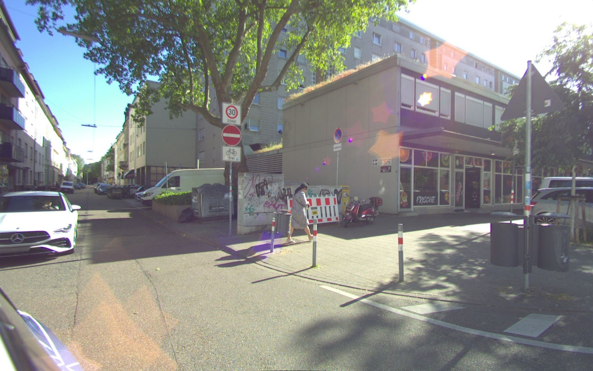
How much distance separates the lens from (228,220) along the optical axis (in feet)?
44.1

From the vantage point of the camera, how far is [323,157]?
18.5 meters

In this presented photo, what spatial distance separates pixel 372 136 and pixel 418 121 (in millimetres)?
2203

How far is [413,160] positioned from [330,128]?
5297 mm

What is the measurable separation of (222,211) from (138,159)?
35907 millimetres

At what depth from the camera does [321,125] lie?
61.3 feet

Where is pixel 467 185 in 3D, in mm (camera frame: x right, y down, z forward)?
(9857, 77, 17325)

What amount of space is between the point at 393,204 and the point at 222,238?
8.09 m

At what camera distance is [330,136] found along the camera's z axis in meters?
18.0

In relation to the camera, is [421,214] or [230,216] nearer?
[230,216]

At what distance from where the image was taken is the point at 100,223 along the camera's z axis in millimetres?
14195

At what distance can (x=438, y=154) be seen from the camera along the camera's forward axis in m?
15.7

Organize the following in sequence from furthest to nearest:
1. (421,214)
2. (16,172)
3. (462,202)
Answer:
(16,172) → (462,202) → (421,214)

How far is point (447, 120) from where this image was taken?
16494 millimetres

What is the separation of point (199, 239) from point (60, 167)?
263ft

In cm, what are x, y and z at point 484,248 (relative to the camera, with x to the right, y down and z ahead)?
(485, 157, 777)

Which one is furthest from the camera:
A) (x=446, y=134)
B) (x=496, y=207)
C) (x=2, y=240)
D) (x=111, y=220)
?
(x=496, y=207)

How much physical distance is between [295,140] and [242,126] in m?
12.0

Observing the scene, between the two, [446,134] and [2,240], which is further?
[446,134]

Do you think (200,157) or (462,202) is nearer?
(462,202)

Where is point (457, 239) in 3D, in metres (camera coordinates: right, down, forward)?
(4.89, 1.57, 9.09)

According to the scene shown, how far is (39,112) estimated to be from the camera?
40.7m

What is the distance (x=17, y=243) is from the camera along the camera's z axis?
20.0 feet
